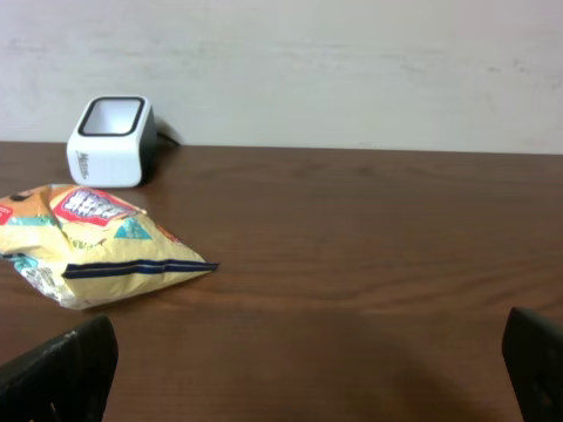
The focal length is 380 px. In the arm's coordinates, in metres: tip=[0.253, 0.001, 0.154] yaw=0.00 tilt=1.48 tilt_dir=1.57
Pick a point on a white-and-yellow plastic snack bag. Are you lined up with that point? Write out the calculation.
White-and-yellow plastic snack bag: pixel (83, 244)
Where the gripper would land if it went straight down: below the picture
Offset right in the picture: about -0.175 m
Offset up in the picture: about 0.184 m
Picture right, in the arm's axes = (cos(yaw), sin(yaw)) = (cos(0.00), sin(0.00)) = (1.000, 0.000)
Picture up, in the arm's axes = (-sin(yaw), cos(yaw)) = (0.000, 1.000)
Move = offset right * picture right + offset up * picture up = -0.175 * (1.000, 0.000) + 0.184 * (0.000, 1.000) = (-0.175, 0.184) m
Target = tip + move = (0.253, 0.001) + (-0.175, 0.184) = (0.078, 0.185) m
Length of the move = sqrt((-0.175)^2 + 0.184^2) = 0.254 m
Lined up (within 0.02 m)? 0.254 >= 0.02, so no
